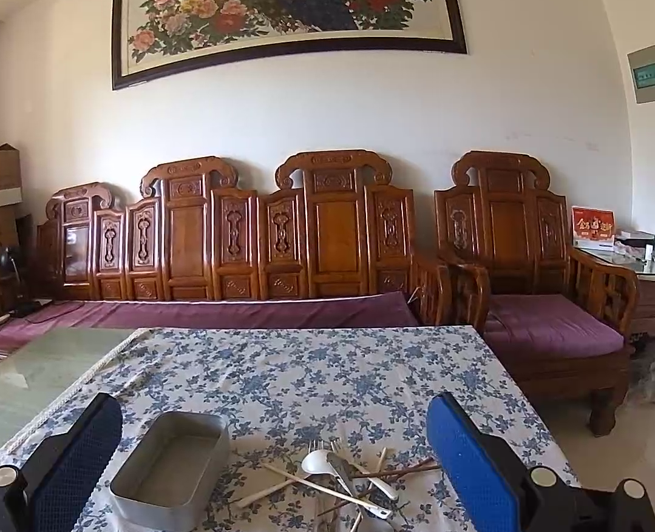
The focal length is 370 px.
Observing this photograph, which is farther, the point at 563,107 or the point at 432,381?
the point at 563,107

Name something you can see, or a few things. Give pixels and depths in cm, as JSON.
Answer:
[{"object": "tablecloth", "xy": [338, 370], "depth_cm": 80.3}, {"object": "metal tin", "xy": [171, 471], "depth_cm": 47.9}, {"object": "tangled utensils", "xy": [338, 483], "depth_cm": 47.3}]

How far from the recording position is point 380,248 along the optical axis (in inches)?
65.40

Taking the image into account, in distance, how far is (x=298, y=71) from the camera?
1621mm

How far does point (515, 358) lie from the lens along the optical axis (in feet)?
3.482

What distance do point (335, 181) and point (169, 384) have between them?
3.945ft

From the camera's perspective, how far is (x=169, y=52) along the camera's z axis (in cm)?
159.6

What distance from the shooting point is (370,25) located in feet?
5.032

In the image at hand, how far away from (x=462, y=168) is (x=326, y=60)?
0.810 m

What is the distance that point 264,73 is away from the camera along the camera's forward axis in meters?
1.630

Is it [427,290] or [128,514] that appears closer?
[128,514]

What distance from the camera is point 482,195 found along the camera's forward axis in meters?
1.628

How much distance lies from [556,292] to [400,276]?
31.46 inches

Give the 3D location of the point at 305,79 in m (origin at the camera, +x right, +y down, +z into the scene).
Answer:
(-0.081, -0.890, 1.629)

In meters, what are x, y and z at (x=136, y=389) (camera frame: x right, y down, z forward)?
(-0.412, 0.268, 0.706)

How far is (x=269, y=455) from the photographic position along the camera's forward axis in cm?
53.4

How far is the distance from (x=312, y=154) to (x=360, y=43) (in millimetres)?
610

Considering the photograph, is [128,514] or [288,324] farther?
[288,324]
